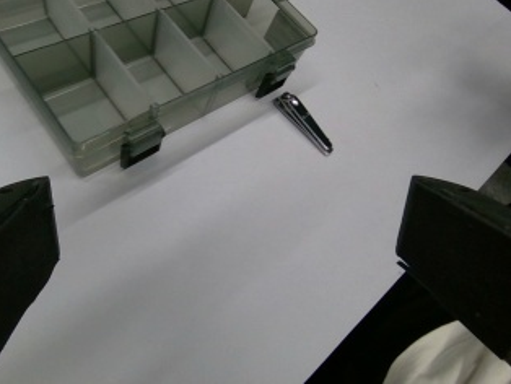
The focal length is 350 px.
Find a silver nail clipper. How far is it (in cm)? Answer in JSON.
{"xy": [290, 104], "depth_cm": 26.4}
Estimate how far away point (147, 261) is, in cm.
20.0
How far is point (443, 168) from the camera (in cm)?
29.2
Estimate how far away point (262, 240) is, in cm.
22.3
